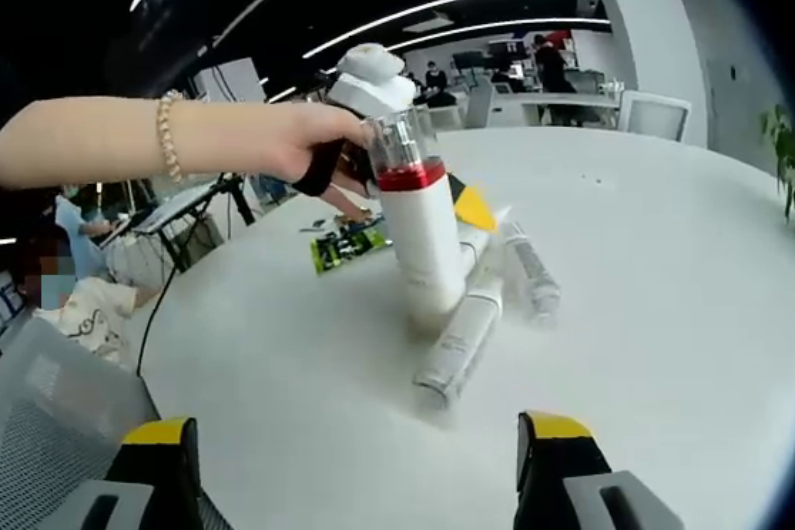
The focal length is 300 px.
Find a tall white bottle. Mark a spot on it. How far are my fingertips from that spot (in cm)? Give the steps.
Where the fingertips would meet: at (381, 410), depth: about 12.8 cm
Tall white bottle: at (409, 171), depth: about 16.8 cm
Ahead = object depth - fingertip depth = 16.8 - 12.8 = 4.0 cm
Right of the fingertips: about 2.0 cm
Down from the fingertips: about -12.4 cm
Total distance = sqrt(ahead^2 + right^2 + down^2) = sqrt(4.0^2 + 2.0^2 + (-12.4)^2) = 13.2 cm
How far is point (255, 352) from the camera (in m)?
0.289
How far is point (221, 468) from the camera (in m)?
0.183
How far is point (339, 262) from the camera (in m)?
0.383
